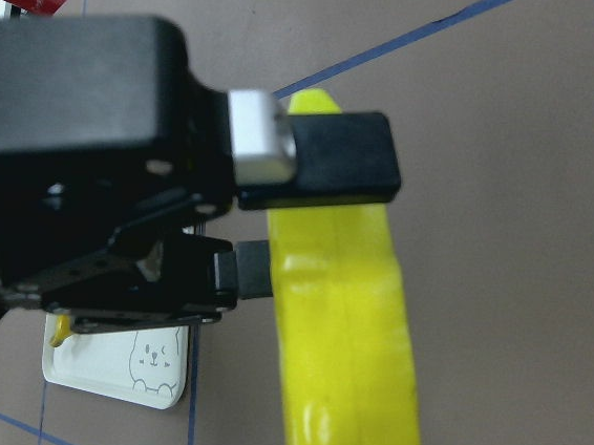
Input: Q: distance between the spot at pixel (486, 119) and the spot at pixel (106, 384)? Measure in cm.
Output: 55.3 centimeters
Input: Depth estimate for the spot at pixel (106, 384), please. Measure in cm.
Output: 62.6 centimeters
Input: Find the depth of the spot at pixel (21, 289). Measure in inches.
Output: 5.6 inches
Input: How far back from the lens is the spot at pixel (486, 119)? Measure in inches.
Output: 12.9 inches
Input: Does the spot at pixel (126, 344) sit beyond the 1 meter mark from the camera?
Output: no
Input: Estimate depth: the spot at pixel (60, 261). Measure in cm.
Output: 12.9 centimeters
